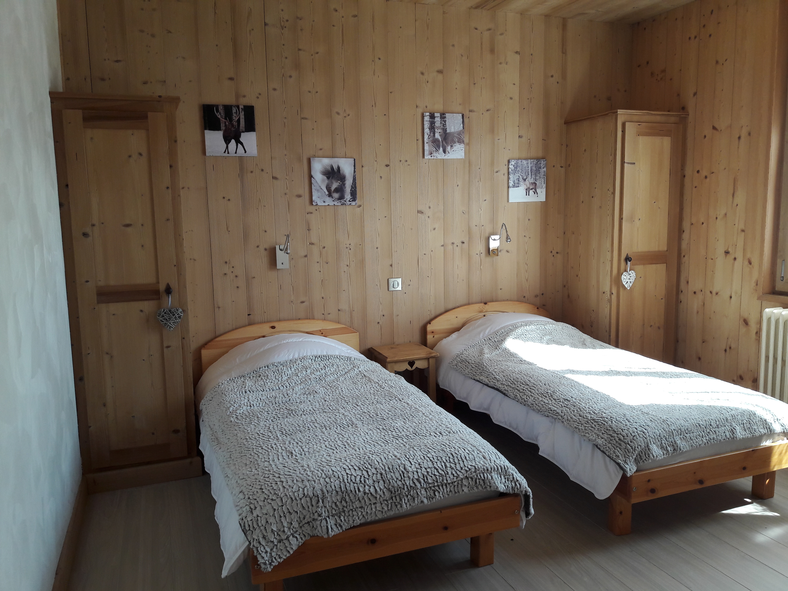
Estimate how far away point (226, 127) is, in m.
3.670
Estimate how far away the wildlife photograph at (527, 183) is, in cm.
441.3
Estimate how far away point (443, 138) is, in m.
4.145
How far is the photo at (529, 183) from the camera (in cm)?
441.3
